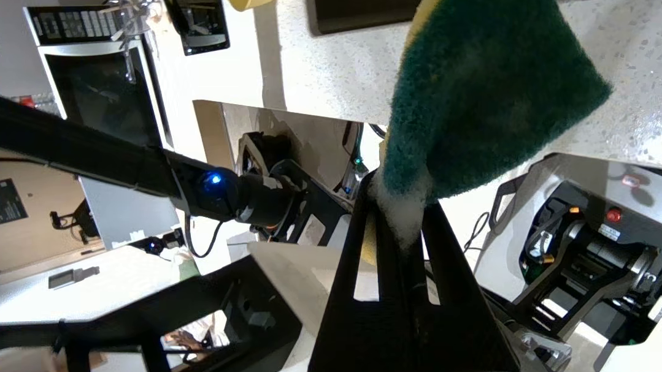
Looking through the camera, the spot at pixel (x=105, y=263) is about 327 centimeters away.
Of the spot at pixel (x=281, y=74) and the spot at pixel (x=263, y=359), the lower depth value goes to the spot at pixel (x=263, y=359).
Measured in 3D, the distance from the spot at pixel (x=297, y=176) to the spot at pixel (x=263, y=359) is 47 centimeters.
